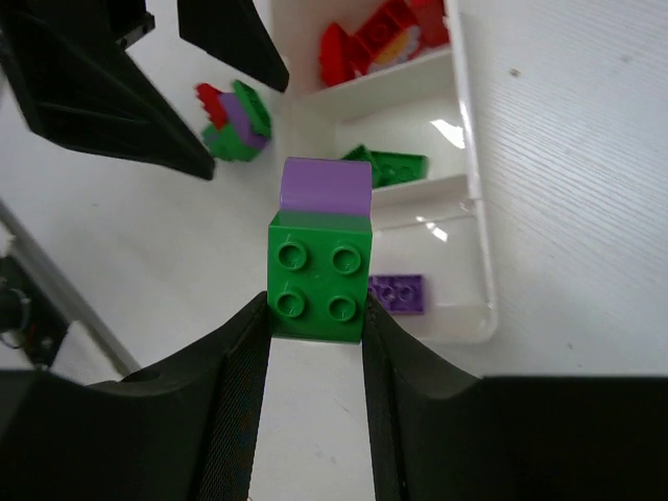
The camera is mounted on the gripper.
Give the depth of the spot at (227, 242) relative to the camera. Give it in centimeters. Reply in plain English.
From the lens, the spot at (227, 242) is about 45.2 cm away.
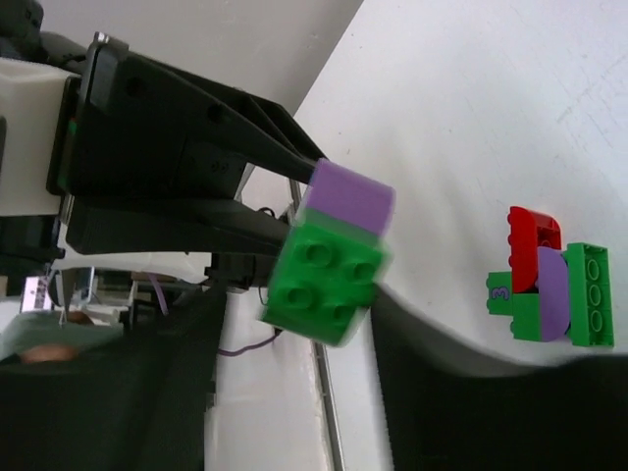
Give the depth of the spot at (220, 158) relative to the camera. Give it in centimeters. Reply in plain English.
From the lens, the spot at (220, 158) is about 20.8 cm away.
